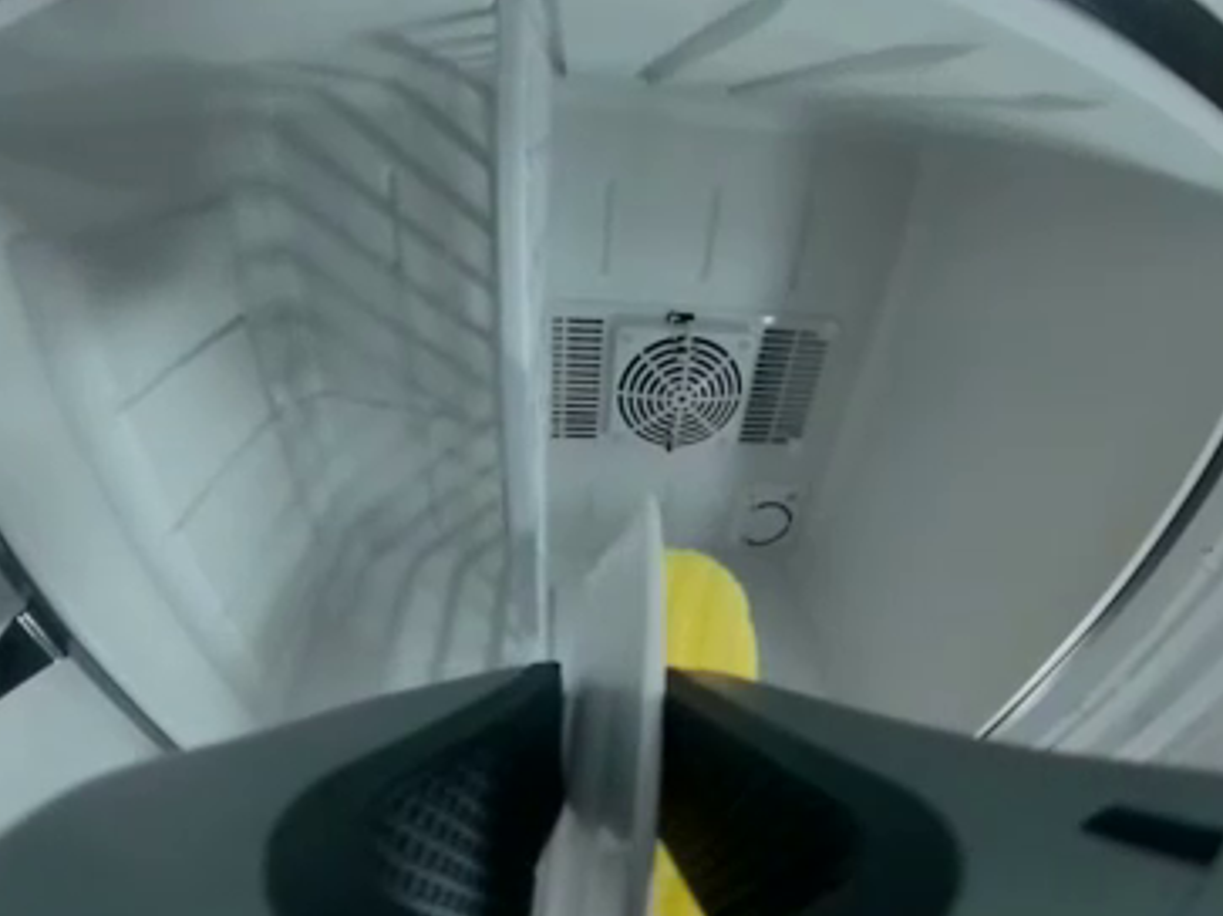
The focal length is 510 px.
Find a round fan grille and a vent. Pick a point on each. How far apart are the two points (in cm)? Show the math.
Round fan grille: at (675, 395), depth ~ 32.8 cm
Vent: at (790, 365), depth ~ 33.3 cm
Gap across the image ~ 8.2 cm
Depth gap = 33.3 - 32.8 = 0.5 cm
Straight-line distance = sqrt(gap across the image**2 + depth gap**2) = sqrt(8.2**2 + 0.5**2) = 8.2 cm
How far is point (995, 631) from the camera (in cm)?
21.6
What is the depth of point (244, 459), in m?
0.24
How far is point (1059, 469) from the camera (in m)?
0.19
